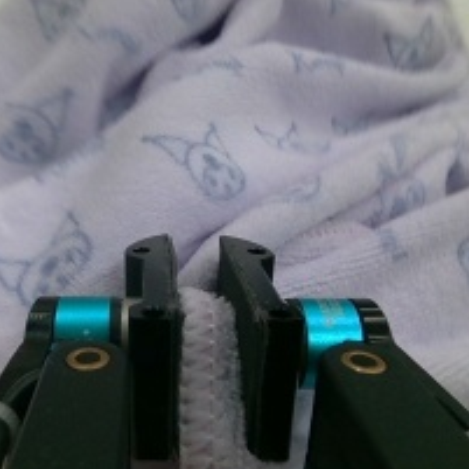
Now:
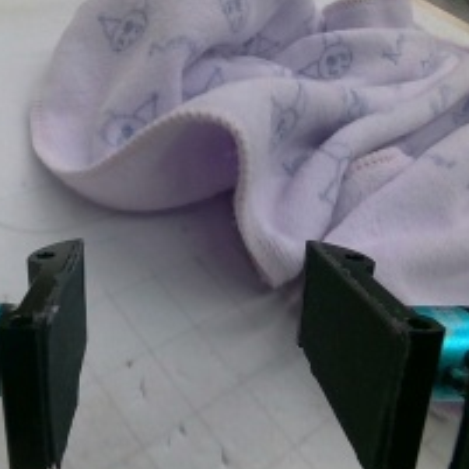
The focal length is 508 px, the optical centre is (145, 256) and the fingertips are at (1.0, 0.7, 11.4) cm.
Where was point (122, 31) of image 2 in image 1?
[57, 15]
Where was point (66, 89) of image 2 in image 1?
out of view
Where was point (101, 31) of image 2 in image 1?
[32, 14]
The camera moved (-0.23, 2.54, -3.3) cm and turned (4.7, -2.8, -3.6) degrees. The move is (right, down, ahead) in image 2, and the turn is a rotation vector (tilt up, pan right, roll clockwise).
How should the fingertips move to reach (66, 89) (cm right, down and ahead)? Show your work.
In image 1: out of view, so can't triangulate
Estimated depth ≈ 22.7 cm
Right of the camera = (x - centre x) × depth / focal length = (66 - 145) × 22.7 / 508 = -3.5 cm
Down from the camera = (y - centre y) × depth / focal length = (89 - 256) × 22.7 / 508 = -7.5 cm
From the fingertips = (right, down, depth) - fingertips = (-3.5, -7.5, 22.7) - (1.0, 0.7, 11.4) = (-4.5, -8.2, 11.3) cm
Between the fingers? no
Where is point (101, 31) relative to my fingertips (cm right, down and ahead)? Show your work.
In image 1: (32, 14)
Lens distortion: small
With the camera's turn undone = (32, 14) rotated by (-4.7, 2.8, 3.6) degrees = (75, 60)
Disparity in y = 60 - 31 = 29 px
Pixels from centre = 60 - 256 = -196 px
Depth = (focal length × move down - pixels from centre × move ahead) / disparity = (508 × 2.54 - (-196) × (-3.3)) / 29 = (1290.32 - 646.8) / 29 = 643.52 / 29 = 22.2 cm
Right of the camera = (x - centre x) × depth / focal length = (101 - 145) × 22.2 / 508 = -1.9 cm
Down from the camera = (y - centre y) × depth / focal length = (31 - 256) × 22.2 / 508 = -9.8 cm
From the fingertips = (right, down, depth) - fingertips = (-1.9, -9.8, 22.2) - (1.0, 0.7, 11.4) = (-2.9, -10.5, 10.8) cm
Between the fingers? no
